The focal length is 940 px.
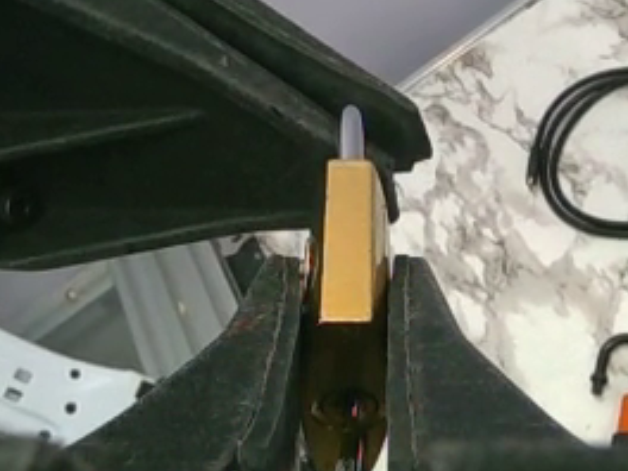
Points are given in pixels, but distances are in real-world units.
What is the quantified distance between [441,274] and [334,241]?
0.541 meters

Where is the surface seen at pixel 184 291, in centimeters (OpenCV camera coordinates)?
(-10.2, 4.3, 76.5)

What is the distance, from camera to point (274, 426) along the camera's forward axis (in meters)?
0.091

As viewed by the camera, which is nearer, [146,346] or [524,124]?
[524,124]

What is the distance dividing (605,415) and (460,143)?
0.243m

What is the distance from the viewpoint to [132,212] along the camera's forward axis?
0.580 ft

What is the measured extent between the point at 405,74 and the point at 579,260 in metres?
0.273

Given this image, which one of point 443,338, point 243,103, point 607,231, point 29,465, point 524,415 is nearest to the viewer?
point 29,465

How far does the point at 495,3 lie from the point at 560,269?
11.47 inches

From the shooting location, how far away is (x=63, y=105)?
0.165m

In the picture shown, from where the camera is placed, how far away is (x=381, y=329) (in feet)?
0.390

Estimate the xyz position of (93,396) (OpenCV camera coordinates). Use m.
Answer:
(-0.116, 0.084, 0.519)

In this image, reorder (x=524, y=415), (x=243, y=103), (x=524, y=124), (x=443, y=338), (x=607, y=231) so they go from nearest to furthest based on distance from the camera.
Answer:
(x=524, y=415), (x=443, y=338), (x=243, y=103), (x=607, y=231), (x=524, y=124)

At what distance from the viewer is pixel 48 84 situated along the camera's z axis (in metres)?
0.163

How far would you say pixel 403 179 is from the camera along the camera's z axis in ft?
2.361

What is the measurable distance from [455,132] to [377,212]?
0.598 meters

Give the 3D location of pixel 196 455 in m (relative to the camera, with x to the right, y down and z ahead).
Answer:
(-0.009, 0.017, 0.078)

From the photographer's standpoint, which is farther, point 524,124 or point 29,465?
point 524,124

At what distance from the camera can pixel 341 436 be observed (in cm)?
12.4

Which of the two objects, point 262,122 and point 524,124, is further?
point 524,124

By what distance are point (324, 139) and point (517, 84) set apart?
587mm

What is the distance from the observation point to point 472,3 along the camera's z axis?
79.1 centimetres

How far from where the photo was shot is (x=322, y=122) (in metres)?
0.156
